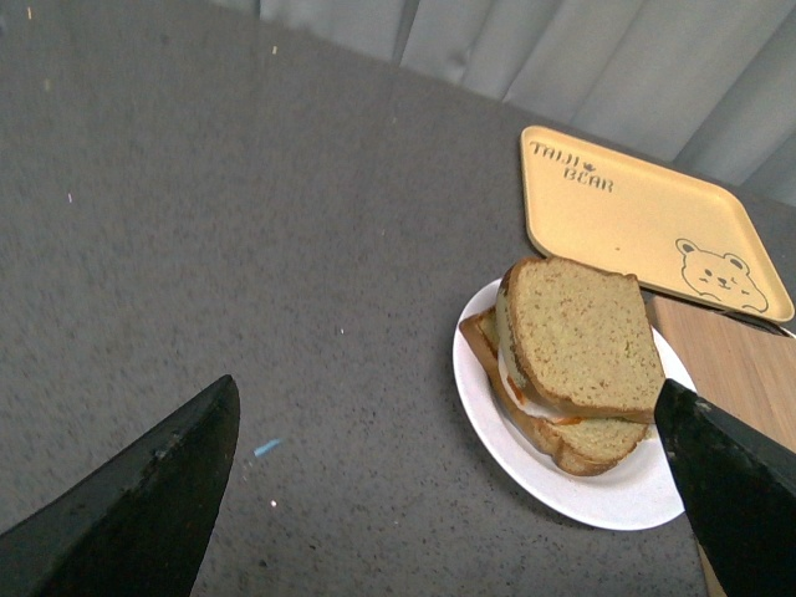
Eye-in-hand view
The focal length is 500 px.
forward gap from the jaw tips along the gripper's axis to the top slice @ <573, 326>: 19.6 cm
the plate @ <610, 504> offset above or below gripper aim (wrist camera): 19.4 cm down
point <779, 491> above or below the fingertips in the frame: below
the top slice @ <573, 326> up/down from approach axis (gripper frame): 10.7 cm down
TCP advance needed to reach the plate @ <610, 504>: 12.5 cm
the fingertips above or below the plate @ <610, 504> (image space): above
